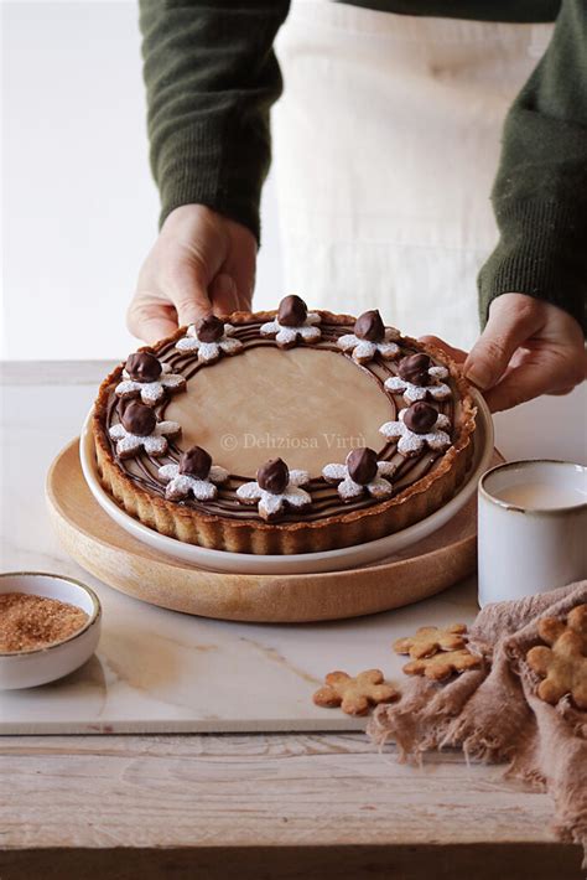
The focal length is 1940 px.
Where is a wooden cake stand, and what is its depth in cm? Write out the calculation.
Location: (250, 588)
Edges: (61, 543), (469, 573)
Span in the image = sqrt((469 - 61)**2 + (573 - 543)**2) = 409 px
Real span ~ 27.0 cm
Distance from the camera = focal length * real span / span in the image = 1940 * 27.0 / 409 = 128.1 cm
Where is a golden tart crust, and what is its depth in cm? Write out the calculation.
Location: (289, 529)
Edges: (107, 488), (467, 470)
Span in the image = sqrt((467 - 107)**2 + (488 - 470)**2) = 360 px
Real span ~ 24.0 cm
Distance from the camera = focal length * real span / span in the image = 1940 * 24.0 / 360 = 129.3 cm
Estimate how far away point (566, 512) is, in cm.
121.5
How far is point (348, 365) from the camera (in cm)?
142.7
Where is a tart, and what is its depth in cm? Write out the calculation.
Location: (285, 430)
Edges: (95, 438), (474, 423)
Span in the image = sqrt((474 - 95)**2 + (438 - 423)**2) = 379 px
Real span ~ 26.3 cm
Distance from the camera = focal length * real span / span in the image = 1940 * 26.3 / 379 = 134.6 cm
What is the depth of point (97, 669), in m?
1.227
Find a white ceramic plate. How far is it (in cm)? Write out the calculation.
Location: (295, 560)
Edges: (109, 516), (473, 493)
Span in the image = sqrt((473 - 109)**2 + (516 - 493)**2) = 365 px
Real span ~ 24.1 cm
Distance from the camera = focal length * real span / span in the image = 1940 * 24.1 / 365 = 128.1 cm
